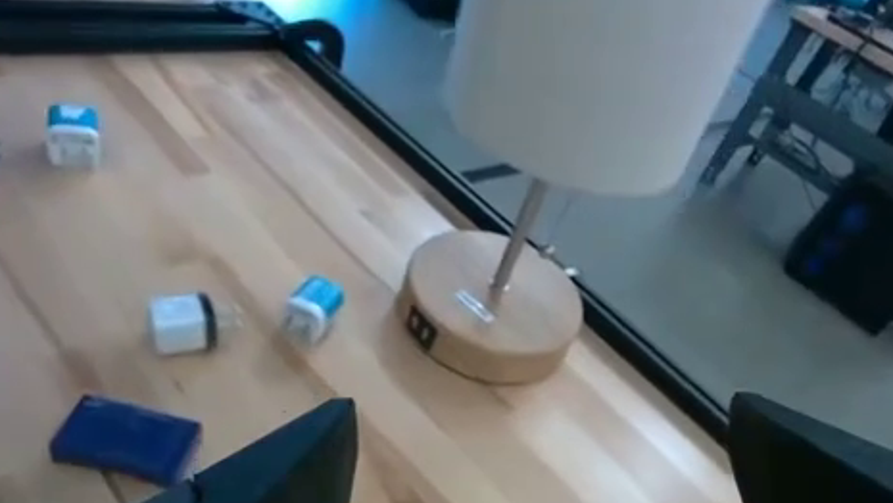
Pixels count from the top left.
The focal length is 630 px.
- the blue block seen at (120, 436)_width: 3 cm.
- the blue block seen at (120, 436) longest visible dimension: 6 cm.
